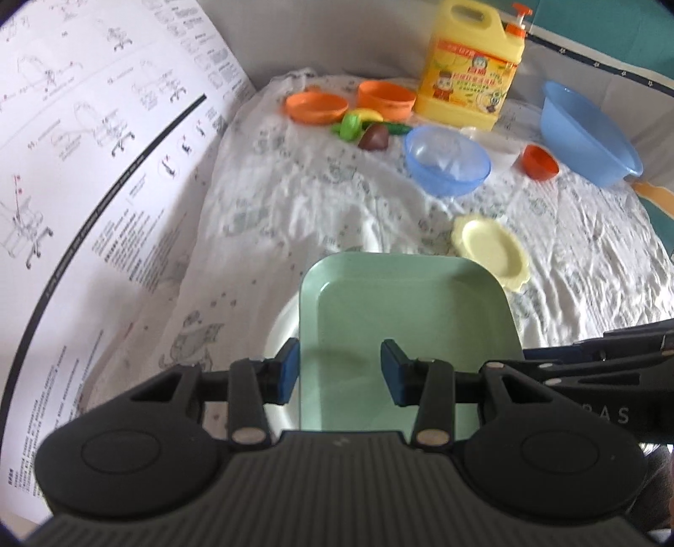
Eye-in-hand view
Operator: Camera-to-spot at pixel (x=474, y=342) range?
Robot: 0.174 meters
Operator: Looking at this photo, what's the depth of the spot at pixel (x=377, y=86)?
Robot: 0.459 meters
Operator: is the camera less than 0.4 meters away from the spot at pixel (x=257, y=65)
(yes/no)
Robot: no
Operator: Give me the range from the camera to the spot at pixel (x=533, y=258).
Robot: 0.304 meters
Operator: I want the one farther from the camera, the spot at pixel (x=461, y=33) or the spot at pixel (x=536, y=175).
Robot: the spot at pixel (x=536, y=175)
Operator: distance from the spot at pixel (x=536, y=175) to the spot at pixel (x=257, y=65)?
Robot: 0.571 meters
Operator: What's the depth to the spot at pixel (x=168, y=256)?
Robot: 0.296 meters
